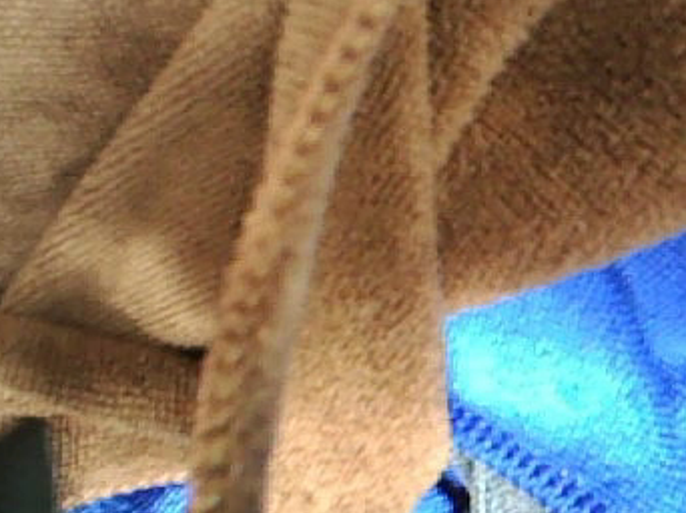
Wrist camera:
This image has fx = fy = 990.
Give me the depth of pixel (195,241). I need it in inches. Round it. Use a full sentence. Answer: The distance between the lens and pixel (195,241) is 5in.
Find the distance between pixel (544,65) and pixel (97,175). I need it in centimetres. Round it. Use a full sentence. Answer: Between pixel (544,65) and pixel (97,175), the distance is 6cm.
